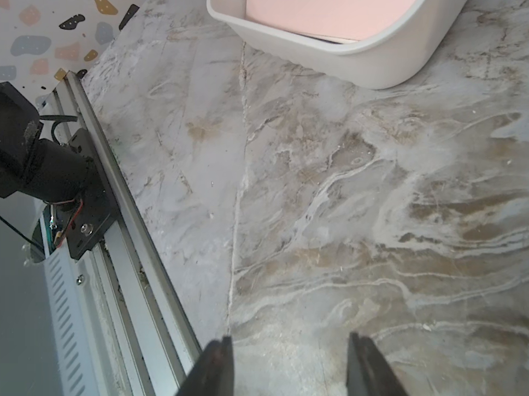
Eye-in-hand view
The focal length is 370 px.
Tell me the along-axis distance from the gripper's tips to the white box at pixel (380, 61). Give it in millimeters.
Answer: 188 millimeters
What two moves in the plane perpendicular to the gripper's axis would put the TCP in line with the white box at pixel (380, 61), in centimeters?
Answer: right: 5.9 centimeters, then up: 2.4 centimeters
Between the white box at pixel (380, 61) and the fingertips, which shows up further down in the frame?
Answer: the fingertips
